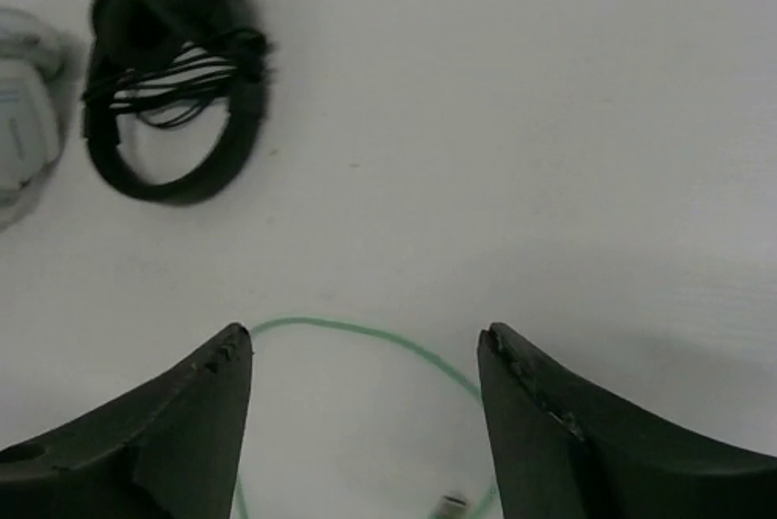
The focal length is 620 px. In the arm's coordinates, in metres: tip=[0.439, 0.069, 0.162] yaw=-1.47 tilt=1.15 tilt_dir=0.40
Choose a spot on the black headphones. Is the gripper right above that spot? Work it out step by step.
Black headphones: pixel (168, 19)
Going straight down, the gripper lands at: (572, 351)
Offset right in the image ~ -0.221 m
Offset up in the image ~ 0.216 m
Image right, in the arm's axes = (cos(yaw), sin(yaw)) = (cos(-1.47), sin(-1.47)) = (0.101, -0.995)
Image up, in the arm's axes = (-sin(yaw), cos(yaw)) = (0.995, 0.101)
Move = offset right * image right + offset up * image up = -0.221 * (0.101, -0.995) + 0.216 * (0.995, 0.101) = (0.193, 0.242) m
New position = tip + move = (0.439, 0.069) + (0.193, 0.242) = (0.632, 0.311) m
Length of the move = sqrt(0.193**2 + 0.242**2) = 0.310 m
Lined up (within 0.02 m)? 0.310 >= 0.02, so no
